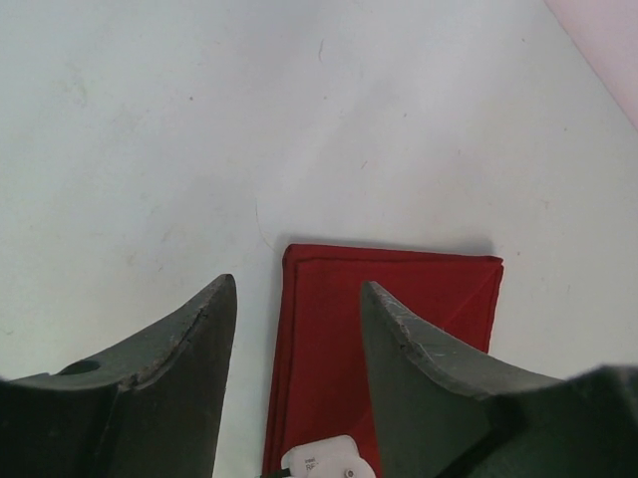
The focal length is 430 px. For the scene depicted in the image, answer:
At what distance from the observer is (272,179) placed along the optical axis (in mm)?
358

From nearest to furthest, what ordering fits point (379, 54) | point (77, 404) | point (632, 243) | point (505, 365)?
point (77, 404)
point (505, 365)
point (379, 54)
point (632, 243)

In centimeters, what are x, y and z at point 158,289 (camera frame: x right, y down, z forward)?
(-12.4, 3.9, 32.3)

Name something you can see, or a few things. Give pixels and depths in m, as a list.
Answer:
- napkin (332,339): 0.389 m

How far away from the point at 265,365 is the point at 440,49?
13.61 inches

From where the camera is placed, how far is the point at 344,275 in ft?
1.27

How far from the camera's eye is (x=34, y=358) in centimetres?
28.9

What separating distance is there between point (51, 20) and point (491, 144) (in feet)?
1.36

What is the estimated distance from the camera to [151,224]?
31.8 cm

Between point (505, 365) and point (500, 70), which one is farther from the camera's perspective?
point (500, 70)

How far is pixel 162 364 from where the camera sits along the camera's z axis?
7.7cm

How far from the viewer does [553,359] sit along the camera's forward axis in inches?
21.23

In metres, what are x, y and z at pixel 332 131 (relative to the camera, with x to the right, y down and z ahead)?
(0.011, -0.095, 0.381)

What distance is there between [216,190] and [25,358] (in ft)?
0.59

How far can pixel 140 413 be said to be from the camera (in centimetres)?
6.1

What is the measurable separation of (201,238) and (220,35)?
0.16 m

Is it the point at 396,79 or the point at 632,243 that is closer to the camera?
the point at 396,79

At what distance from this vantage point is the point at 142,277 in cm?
31.8
